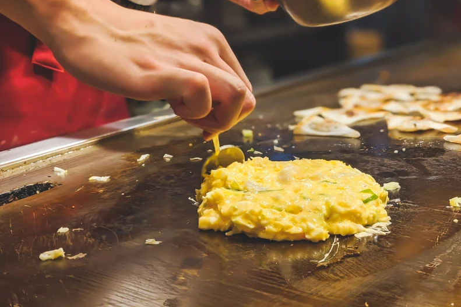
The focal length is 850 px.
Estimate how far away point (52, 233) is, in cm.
60.2
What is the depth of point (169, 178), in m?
0.695
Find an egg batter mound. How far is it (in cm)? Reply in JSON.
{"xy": [291, 199], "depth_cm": 60.8}
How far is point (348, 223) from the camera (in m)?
0.596
